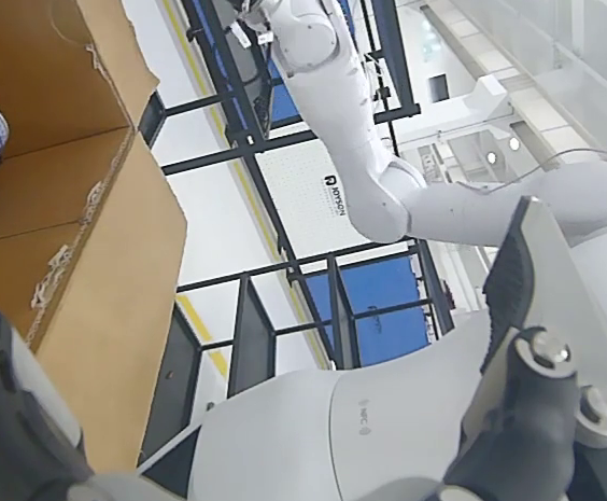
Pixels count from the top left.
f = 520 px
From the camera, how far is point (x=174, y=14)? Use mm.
Approximately 3088 millimetres.
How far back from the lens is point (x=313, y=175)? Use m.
Close to 3.563 metres.
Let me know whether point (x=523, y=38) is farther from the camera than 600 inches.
No.
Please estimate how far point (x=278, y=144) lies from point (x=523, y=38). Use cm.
Close to 589.6 centimetres.
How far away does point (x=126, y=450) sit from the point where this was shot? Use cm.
34.8 centimetres from the camera.
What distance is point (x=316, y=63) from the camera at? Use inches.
26.6 inches from the camera.
